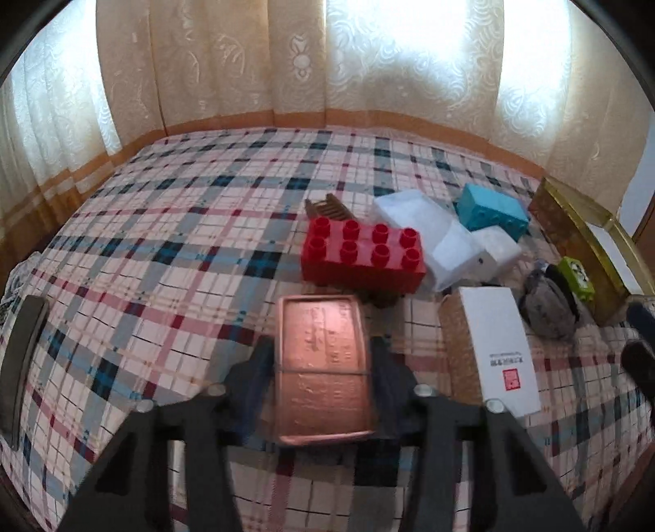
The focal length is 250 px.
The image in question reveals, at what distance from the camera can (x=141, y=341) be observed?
123 mm

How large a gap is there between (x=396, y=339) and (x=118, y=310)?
18.6 cm

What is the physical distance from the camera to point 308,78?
0.913ft

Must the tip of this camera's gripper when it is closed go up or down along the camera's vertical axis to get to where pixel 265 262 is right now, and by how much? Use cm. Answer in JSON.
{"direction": "up", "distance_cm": 4.7}

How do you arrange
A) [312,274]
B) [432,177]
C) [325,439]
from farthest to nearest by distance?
[432,177] → [312,274] → [325,439]

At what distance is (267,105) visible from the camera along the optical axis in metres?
0.324

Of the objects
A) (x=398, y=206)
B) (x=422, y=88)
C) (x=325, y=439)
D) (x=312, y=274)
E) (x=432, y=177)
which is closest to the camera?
(x=325, y=439)

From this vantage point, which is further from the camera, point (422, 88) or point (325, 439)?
point (422, 88)

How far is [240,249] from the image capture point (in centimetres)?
17.1

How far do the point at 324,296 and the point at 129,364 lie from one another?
12.5 cm

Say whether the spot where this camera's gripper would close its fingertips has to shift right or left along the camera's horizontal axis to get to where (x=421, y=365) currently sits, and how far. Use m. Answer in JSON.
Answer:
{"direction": "right", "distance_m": 0.054}

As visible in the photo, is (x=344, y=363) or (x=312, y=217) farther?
(x=312, y=217)

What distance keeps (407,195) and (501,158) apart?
320 millimetres

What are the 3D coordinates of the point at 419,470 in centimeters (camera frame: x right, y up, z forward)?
(2.5, -4.8, 4.6)

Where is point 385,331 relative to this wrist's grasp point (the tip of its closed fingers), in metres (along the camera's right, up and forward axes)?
(0.036, 0.006, 0.003)

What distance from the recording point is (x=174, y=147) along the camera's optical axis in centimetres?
33.0

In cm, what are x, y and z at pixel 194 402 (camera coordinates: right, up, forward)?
(-4.2, -4.0, 6.9)

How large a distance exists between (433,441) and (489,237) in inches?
6.35

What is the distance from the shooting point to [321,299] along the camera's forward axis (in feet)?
0.409

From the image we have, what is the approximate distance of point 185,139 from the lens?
0.347 m

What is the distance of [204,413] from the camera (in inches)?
2.50

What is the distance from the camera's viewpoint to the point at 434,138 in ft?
1.081

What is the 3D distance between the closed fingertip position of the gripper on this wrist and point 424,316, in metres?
0.064

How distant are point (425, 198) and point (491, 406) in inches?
6.20

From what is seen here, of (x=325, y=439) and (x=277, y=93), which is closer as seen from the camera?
(x=325, y=439)

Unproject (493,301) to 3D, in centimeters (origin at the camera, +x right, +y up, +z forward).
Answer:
(9.4, -1.2, 11.3)

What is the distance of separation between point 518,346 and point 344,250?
101mm
